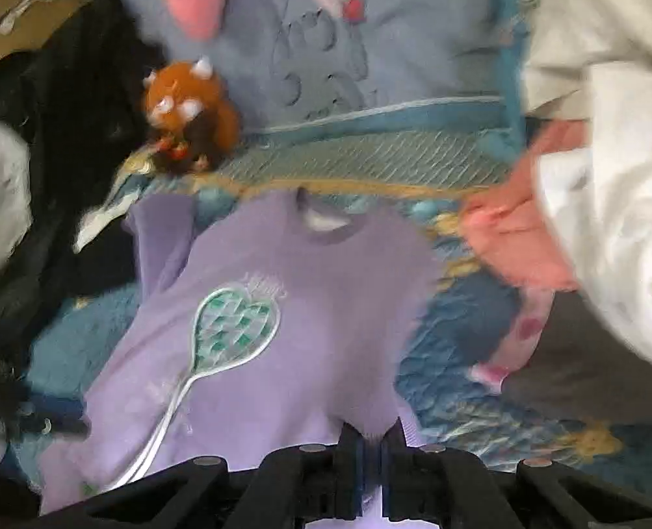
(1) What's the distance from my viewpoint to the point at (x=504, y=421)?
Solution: around 12.9 inches
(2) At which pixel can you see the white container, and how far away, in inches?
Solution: can't see any white container
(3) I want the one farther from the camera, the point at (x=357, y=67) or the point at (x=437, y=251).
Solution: the point at (x=357, y=67)
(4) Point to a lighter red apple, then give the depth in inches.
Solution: no lighter red apple in view
